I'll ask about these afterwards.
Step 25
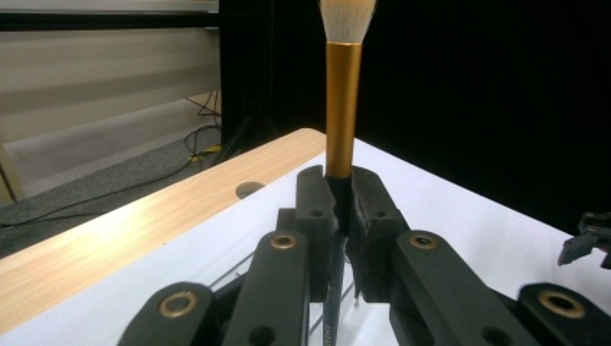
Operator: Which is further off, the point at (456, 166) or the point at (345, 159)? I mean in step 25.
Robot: point at (456, 166)
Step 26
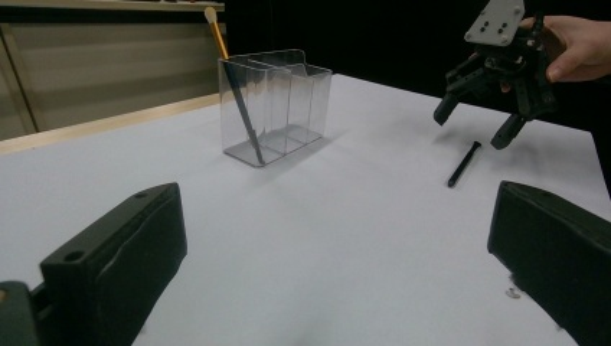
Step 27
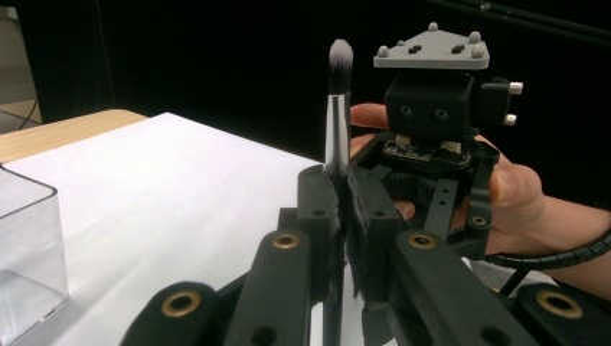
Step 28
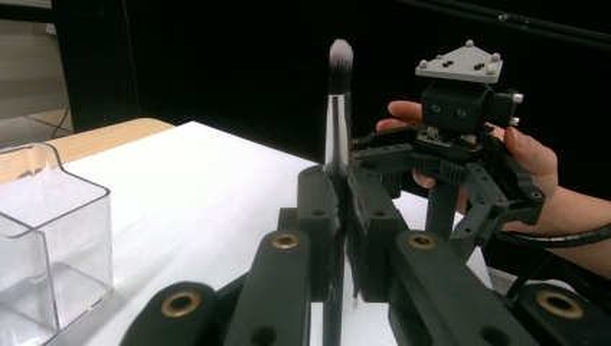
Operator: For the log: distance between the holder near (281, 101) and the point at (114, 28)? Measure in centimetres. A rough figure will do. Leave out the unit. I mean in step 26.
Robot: 140
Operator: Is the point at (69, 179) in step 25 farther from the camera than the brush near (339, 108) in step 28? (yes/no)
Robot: Yes
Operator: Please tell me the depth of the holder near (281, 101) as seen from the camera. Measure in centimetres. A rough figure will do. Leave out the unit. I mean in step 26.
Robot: 31
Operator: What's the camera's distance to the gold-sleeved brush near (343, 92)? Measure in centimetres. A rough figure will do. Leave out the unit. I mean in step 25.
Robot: 9
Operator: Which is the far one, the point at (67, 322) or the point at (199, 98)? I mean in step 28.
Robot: point at (199, 98)
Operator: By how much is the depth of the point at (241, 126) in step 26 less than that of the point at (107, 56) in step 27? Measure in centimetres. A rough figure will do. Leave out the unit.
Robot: 91
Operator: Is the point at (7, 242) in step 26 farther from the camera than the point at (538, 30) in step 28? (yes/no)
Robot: No
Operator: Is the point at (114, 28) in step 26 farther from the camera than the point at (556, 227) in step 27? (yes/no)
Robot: Yes
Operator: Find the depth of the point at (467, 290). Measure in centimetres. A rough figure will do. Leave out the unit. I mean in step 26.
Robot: 21
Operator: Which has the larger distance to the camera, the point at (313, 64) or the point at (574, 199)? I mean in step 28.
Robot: point at (313, 64)
